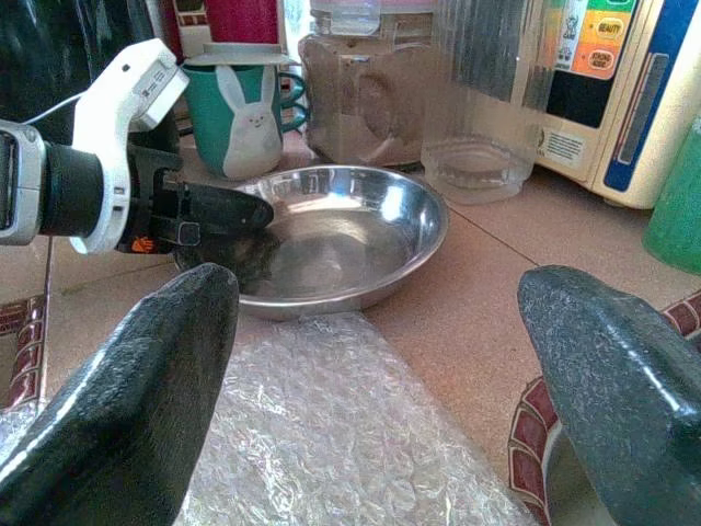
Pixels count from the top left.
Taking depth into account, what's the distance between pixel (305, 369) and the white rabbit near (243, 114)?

24 cm.

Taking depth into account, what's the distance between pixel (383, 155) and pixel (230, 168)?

13 cm.

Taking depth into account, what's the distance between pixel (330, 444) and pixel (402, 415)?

3 cm.

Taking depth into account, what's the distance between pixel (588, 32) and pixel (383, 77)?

14 cm.

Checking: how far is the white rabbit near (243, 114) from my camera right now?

35 cm.

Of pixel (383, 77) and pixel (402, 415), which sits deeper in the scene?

Pixel (383, 77).

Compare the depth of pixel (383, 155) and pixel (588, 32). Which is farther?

Pixel (383, 155).

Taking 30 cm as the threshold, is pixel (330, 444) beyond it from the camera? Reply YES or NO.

NO.

